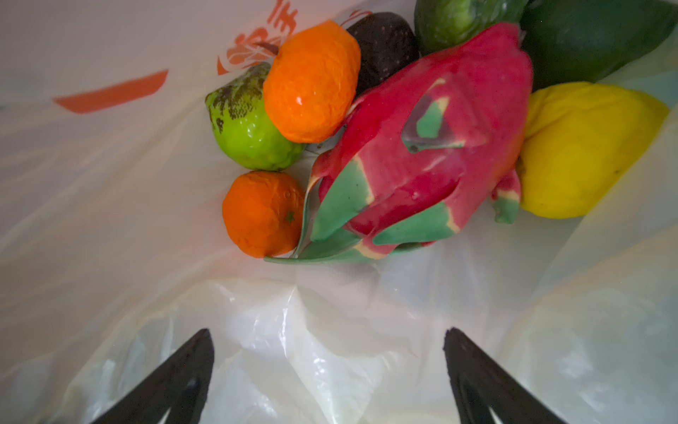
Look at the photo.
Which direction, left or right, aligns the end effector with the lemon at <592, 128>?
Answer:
Right, I think.
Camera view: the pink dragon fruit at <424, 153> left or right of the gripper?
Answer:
Right!
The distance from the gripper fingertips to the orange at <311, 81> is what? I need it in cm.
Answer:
Estimated at 11.1 cm.
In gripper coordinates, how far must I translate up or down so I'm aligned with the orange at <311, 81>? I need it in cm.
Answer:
You'd move 8.5 cm up.
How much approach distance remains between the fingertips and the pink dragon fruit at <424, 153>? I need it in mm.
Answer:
Around 37 mm forward.
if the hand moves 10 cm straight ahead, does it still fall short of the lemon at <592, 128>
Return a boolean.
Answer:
false
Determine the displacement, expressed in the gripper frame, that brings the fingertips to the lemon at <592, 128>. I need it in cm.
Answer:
It's 11.9 cm right, 6.8 cm up and 4.8 cm forward in the gripper's frame.
